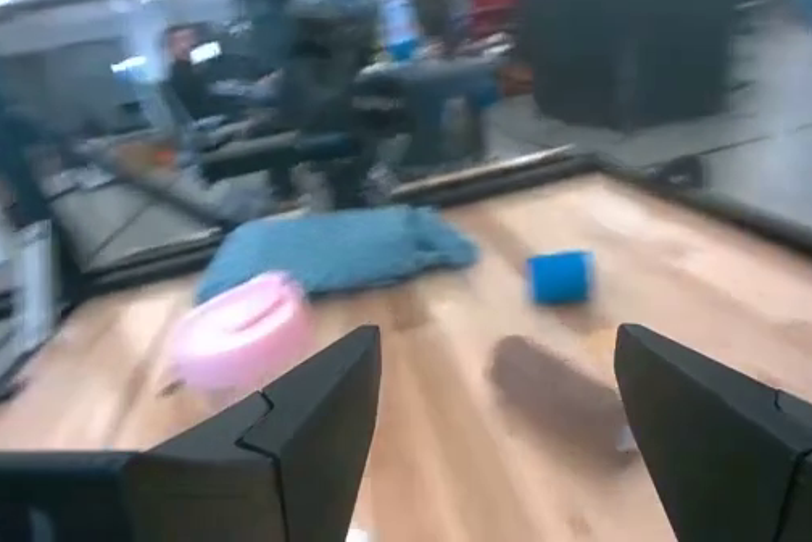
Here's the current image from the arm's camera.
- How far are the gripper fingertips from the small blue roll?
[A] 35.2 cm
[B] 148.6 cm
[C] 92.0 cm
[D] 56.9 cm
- A
